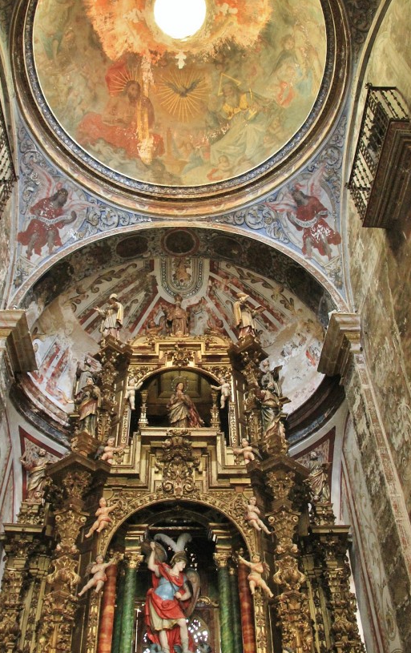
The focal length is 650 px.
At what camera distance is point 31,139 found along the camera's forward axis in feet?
46.0

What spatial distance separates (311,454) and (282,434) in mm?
1890

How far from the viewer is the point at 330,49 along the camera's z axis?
13.3m

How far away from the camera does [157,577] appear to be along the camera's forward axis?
1098 centimetres

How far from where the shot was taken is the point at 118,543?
11.2 metres

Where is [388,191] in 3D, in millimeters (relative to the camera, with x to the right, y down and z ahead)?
(2869, -2115, 10264)

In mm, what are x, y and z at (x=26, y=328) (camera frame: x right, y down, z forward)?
(-3426, 46, 12510)

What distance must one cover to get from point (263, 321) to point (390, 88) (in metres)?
6.48

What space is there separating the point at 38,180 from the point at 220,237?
4254mm

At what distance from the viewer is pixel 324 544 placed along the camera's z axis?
1179 cm

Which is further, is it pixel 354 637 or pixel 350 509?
pixel 350 509

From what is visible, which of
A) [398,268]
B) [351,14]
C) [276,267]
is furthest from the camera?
[276,267]

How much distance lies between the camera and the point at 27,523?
39.1 ft

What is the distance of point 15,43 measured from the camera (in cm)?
1307

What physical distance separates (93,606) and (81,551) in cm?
100

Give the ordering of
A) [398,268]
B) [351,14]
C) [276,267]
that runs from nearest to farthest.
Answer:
1. [398,268]
2. [351,14]
3. [276,267]

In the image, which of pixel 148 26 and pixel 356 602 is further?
pixel 148 26

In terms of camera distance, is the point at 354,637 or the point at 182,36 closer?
the point at 354,637

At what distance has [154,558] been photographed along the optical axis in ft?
36.6

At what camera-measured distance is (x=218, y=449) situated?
12.1 meters

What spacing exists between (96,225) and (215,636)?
28.7 feet

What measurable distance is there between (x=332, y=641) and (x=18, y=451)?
690cm

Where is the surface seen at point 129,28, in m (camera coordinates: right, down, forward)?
(-1.79, -7.00, 15.26)
